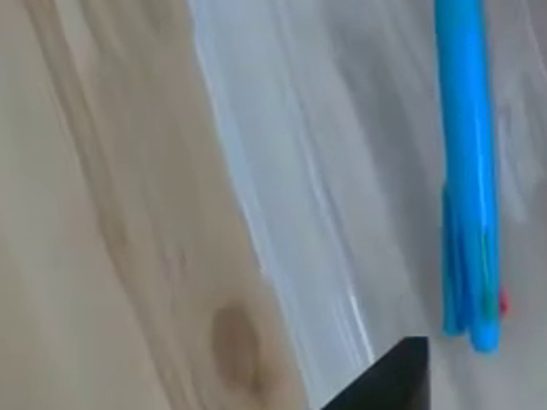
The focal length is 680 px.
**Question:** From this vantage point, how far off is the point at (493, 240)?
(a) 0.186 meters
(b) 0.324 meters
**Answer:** a

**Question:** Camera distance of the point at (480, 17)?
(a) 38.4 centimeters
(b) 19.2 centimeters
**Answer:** b

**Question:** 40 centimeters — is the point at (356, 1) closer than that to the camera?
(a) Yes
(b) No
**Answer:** a

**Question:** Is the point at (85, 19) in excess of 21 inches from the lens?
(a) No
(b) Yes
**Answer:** a

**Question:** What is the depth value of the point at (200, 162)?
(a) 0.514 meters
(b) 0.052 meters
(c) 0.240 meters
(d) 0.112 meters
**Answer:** c

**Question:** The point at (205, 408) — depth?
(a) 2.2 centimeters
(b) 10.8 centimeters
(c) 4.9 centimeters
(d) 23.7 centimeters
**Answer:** d

